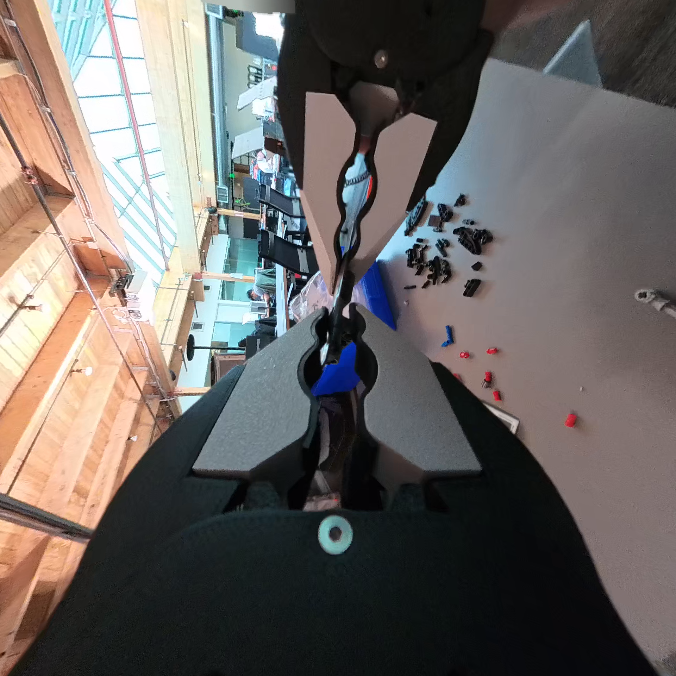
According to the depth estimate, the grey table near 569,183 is twenty-three centimetres from the camera.
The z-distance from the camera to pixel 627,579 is nineteen centimetres.
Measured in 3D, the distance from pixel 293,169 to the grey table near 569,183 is twenty-three centimetres.
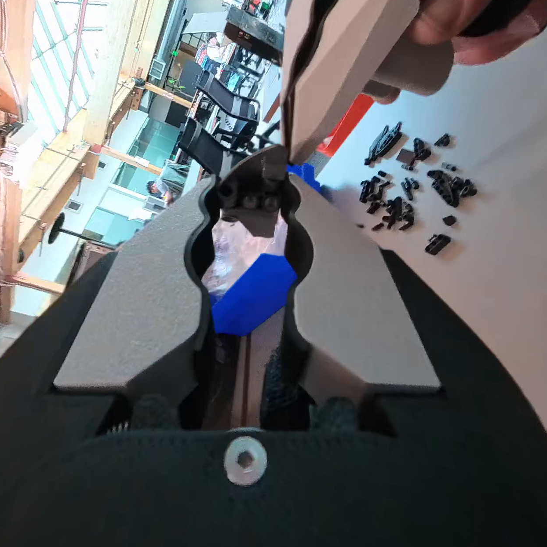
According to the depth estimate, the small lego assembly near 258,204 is thirteen centimetres from the camera.
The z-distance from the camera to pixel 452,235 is thirty-three centimetres.
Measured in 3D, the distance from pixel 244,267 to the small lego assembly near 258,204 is forty-four centimetres.
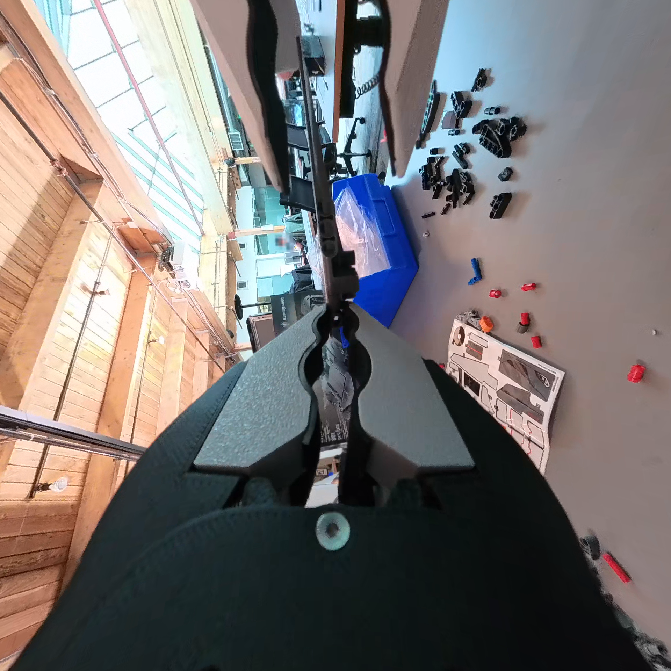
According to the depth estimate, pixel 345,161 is three hundred sixteen centimetres from the camera.
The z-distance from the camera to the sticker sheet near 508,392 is twenty-seven centimetres.
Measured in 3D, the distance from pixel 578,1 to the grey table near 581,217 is thirteen centimetres.
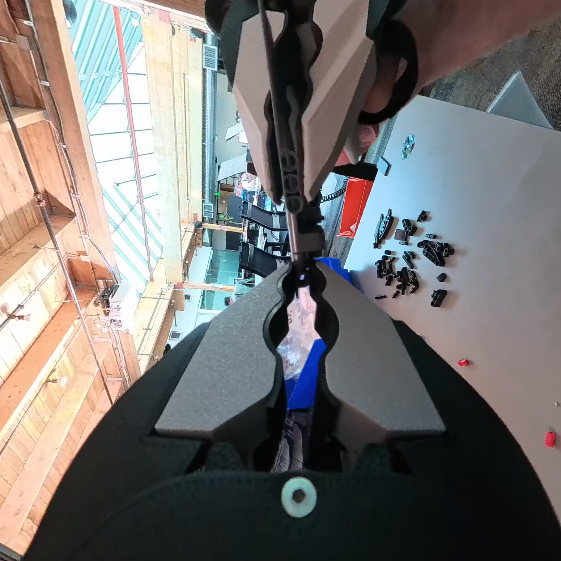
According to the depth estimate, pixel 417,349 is eight centimetres from the camera.
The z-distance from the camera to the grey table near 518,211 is twenty-four centimetres.
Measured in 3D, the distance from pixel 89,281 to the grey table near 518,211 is five hundred sixty-eight centimetres.
